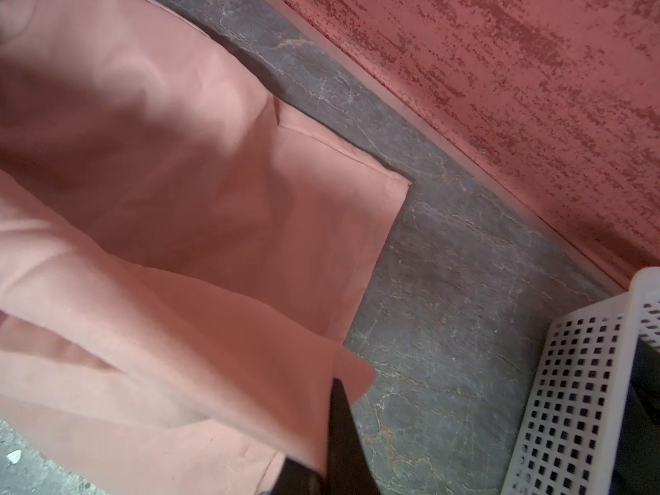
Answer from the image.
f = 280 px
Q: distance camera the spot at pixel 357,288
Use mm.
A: 296
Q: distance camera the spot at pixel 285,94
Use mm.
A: 325
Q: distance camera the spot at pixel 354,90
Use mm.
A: 351
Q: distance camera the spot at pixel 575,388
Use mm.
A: 263
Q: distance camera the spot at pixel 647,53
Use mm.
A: 223
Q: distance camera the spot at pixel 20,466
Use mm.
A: 205
